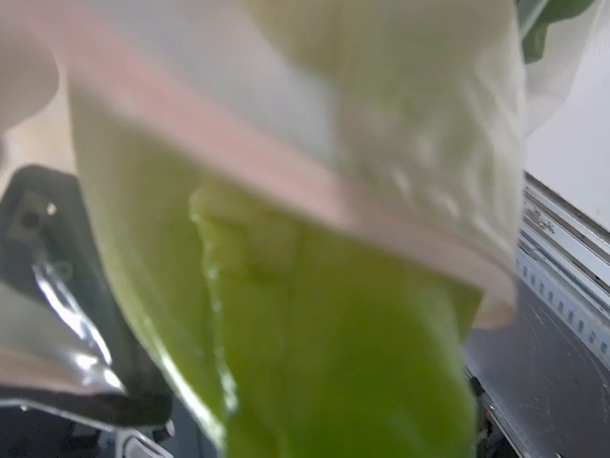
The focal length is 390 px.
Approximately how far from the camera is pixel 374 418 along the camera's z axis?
0.220 ft

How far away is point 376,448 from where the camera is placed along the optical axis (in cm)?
6.6

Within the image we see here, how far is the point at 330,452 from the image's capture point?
0.066 metres

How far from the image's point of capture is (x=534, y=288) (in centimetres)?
38.3

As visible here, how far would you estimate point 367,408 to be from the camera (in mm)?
68

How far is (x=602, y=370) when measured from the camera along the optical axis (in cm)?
34.5

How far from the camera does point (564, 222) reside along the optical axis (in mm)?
302

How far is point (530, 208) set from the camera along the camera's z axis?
1.088ft

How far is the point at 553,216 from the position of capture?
12.28 inches
